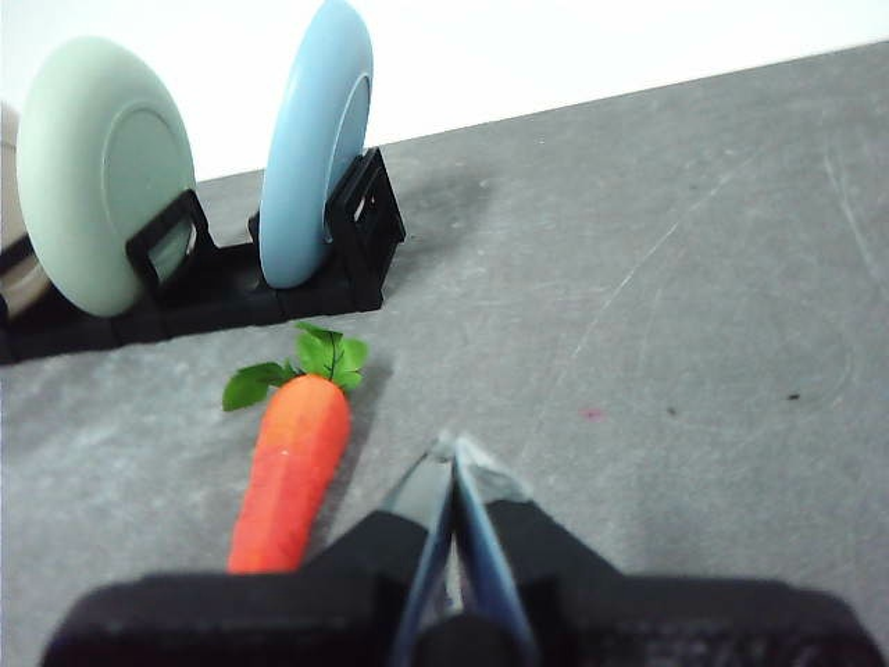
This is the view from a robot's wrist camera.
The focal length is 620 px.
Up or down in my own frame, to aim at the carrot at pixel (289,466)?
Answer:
Down, toward the carrot at pixel (289,466).
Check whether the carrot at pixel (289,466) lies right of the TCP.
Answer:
nope
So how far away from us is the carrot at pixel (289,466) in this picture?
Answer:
About 11.0 inches.
